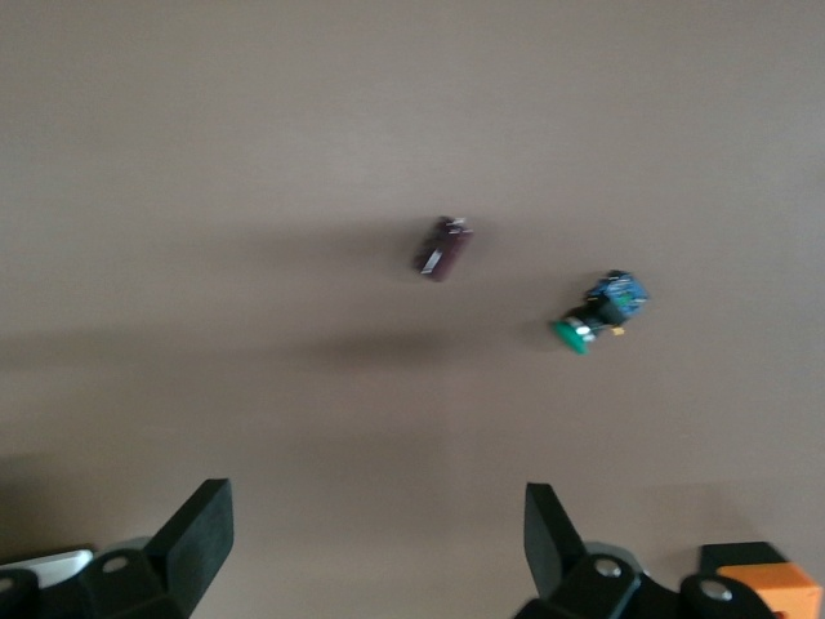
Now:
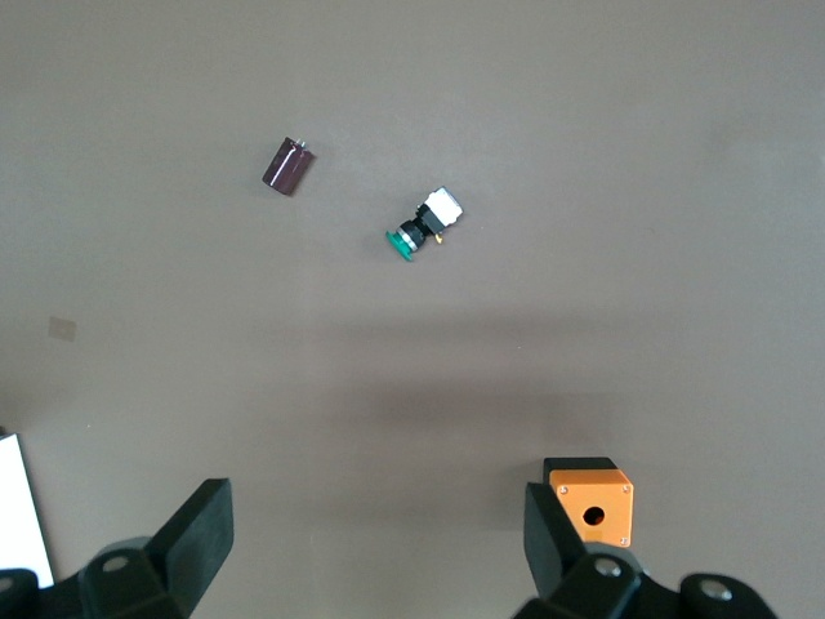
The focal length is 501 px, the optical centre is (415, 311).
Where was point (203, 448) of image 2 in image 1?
[329, 555]
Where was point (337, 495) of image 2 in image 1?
[477, 594]
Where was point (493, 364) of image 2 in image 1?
[655, 454]
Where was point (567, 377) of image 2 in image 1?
[732, 464]
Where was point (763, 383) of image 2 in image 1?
out of view
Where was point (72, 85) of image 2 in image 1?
[169, 151]
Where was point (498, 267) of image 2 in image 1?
[669, 353]
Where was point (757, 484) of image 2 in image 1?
out of view
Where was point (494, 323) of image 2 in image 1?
[660, 412]
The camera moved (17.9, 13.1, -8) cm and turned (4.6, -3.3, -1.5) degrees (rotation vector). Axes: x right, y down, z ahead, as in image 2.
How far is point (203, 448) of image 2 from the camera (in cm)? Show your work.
Same point in image 1: (329, 555)
Lens distortion: small
Corrected for the turn = (329, 555) rotated by (-4.6, 3.3, 1.5) degrees = (348, 602)
Shift in y = 602 - 448 = 154 px
Pixels from centre = 602 - 311 = 291 px
Depth = (focal length * move down - pixels from centre * move ahead) / shift = (501 * 13.1 - 291 * (-8)) / 154 = (6563.1 - (-2328)) / 154 = 8891.1 / 154 = 57.7 cm
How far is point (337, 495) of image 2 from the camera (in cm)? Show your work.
Same point in image 1: (477, 594)
Lens distortion: small
Corrected for the turn = (477, 594) rotated by (-4.6, 3.3, 1.5) degrees = (502, 655)
Shift in x = 502 - 337 = 165 px
Pixels from centre = 502 - 415 = 87 px
Depth = (focal length * move right - pixels from centre * move ahead) / shift = (501 * 17.9 - 87 * (-8)) / 165 = (8967.9 - (-696)) / 165 = 9663.9 / 165 = 58.6 cm
